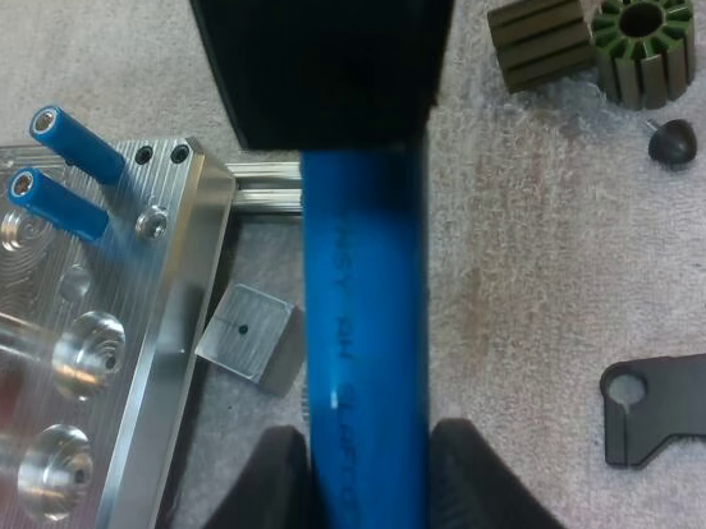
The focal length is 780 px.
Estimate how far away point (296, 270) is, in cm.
39.7
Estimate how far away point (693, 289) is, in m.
0.316
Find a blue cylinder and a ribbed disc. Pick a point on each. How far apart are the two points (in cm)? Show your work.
Blue cylinder: at (54, 128), depth ≈ 35.3 cm
Ribbed disc: at (642, 22), depth ≈ 33.0 cm
Gap in the image plane ≈ 25.9 cm
Depth gap = 35.3 - 33.0 = 2.3 cm
Straight-line distance = √(gap in the image plane² + depth gap²) = √(25.9² + 2.3²) = 26.0 cm
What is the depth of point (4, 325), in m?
0.373
